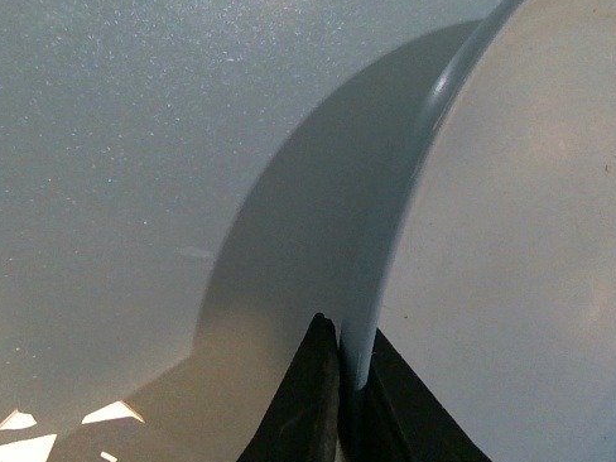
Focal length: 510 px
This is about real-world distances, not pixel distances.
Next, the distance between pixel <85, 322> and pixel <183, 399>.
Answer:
~2.9cm
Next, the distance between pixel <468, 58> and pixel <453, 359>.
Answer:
~7.2cm
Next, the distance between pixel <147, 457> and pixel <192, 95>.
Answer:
~8.0cm
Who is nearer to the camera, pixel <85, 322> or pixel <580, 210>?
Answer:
pixel <85, 322>
